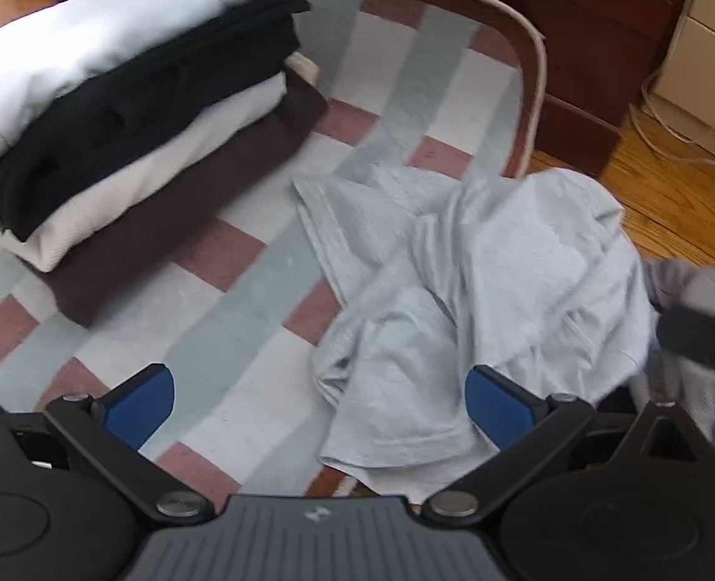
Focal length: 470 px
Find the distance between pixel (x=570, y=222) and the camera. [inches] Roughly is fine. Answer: 15 in.
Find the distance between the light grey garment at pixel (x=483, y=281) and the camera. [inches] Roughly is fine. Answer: 14 in.
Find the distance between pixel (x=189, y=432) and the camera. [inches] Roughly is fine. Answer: 13 in.
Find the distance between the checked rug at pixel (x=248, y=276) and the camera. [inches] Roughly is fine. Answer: 17 in.
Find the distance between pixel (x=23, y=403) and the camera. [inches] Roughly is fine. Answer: 13 in.
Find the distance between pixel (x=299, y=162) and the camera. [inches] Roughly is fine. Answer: 20 in.
